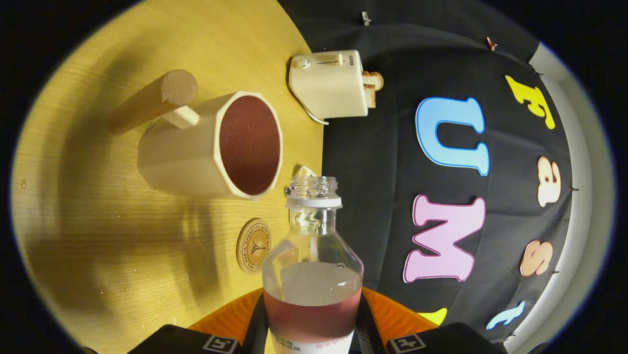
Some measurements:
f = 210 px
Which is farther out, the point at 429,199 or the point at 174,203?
point at 429,199
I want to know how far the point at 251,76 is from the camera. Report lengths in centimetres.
30.5
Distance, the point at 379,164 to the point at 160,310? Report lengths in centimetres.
67.1
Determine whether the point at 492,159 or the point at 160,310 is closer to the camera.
point at 160,310
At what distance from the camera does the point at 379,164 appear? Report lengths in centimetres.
65.1
